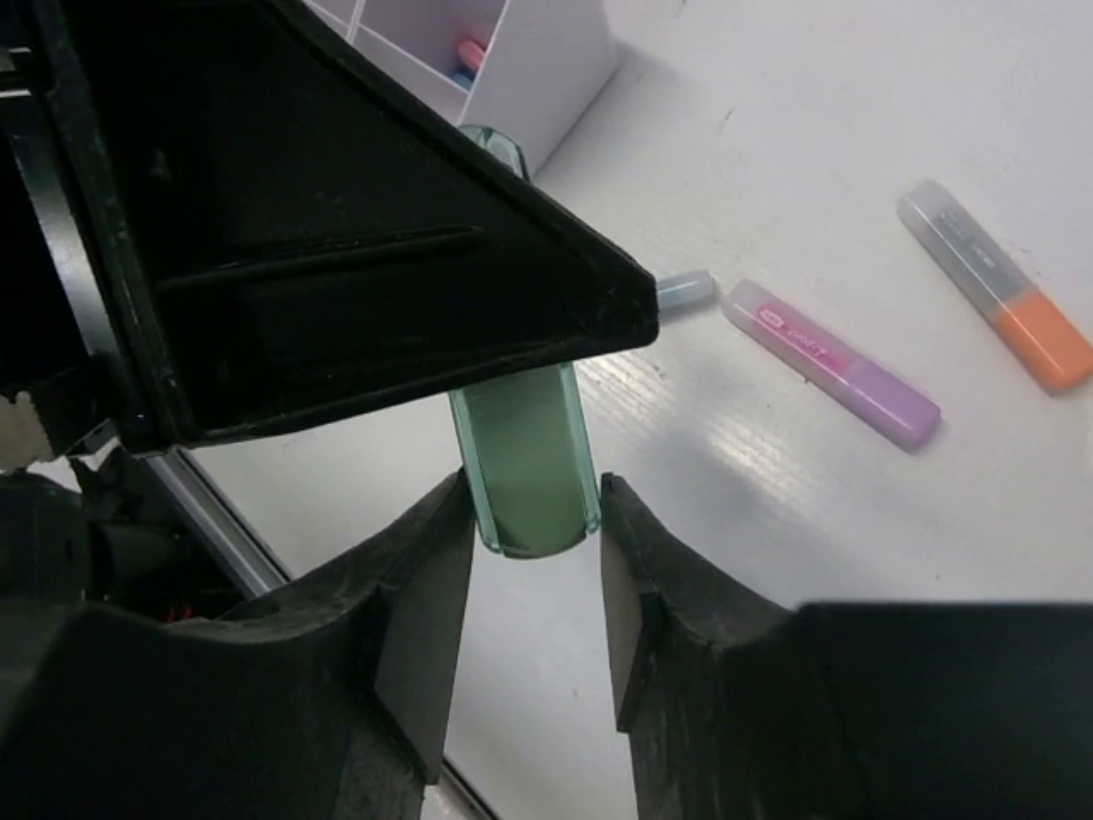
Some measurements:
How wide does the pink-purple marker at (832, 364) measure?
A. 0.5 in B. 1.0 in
B
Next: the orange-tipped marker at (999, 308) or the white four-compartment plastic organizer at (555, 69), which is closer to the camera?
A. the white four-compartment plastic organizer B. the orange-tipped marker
B
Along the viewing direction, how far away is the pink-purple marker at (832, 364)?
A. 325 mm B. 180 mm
A
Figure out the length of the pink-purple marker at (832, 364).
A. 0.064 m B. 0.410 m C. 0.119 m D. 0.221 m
C
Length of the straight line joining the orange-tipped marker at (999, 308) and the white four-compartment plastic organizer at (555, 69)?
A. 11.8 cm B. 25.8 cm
B
